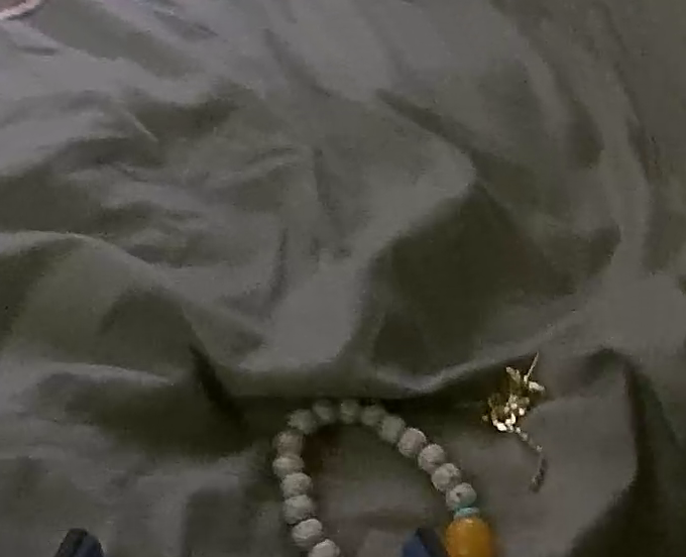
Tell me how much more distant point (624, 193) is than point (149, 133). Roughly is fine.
50 mm behind.

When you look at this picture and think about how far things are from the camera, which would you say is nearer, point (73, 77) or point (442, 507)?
Should be point (442, 507).

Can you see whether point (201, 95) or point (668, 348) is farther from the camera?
Point (201, 95), by depth.

